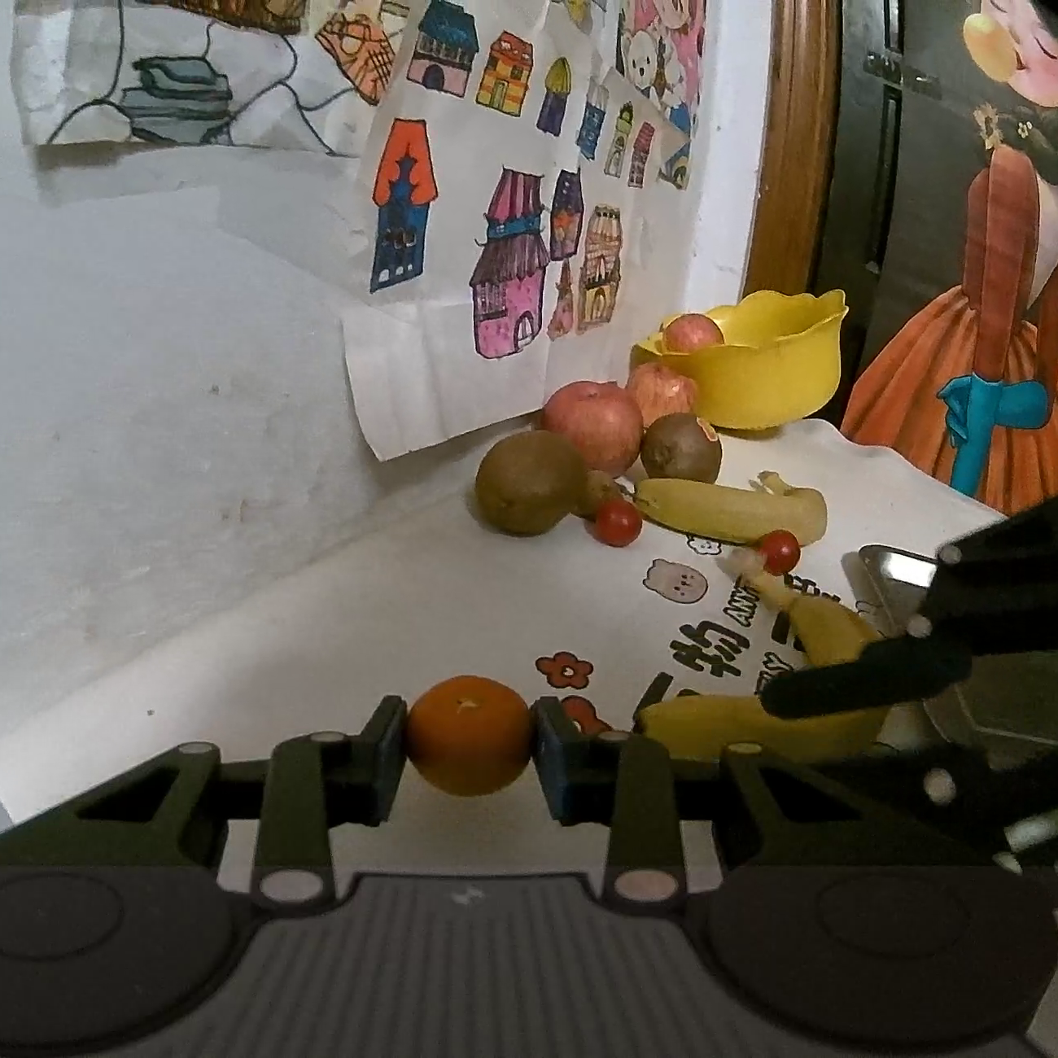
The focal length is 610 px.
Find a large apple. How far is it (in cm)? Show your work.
Location: (596, 417)
Edge pixels: (561, 389), (637, 455)
Apparent span = √((637 − 561)² + (455 − 389)²) = 101 px
Real span ≈ 6.5 cm
Depth = focal length × real span ÷ apparent span = 610 × 6.5 ÷ 101 = 39.3 cm
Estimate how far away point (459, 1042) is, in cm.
3.8
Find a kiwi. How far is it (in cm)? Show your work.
Location: (529, 487)
Edge pixels: (474, 483), (585, 483)
Apparent span = 585 − 474 = 111 px
Real span ≈ 5.8 cm
Depth = focal length × real span ÷ apparent span = 610 × 5.8 ÷ 111 = 31.9 cm
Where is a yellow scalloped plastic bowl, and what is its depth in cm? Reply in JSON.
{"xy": [773, 373], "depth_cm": 45.1}
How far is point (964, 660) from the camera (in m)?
0.12
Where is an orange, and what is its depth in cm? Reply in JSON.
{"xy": [470, 729], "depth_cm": 13.5}
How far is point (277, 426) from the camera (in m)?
0.22
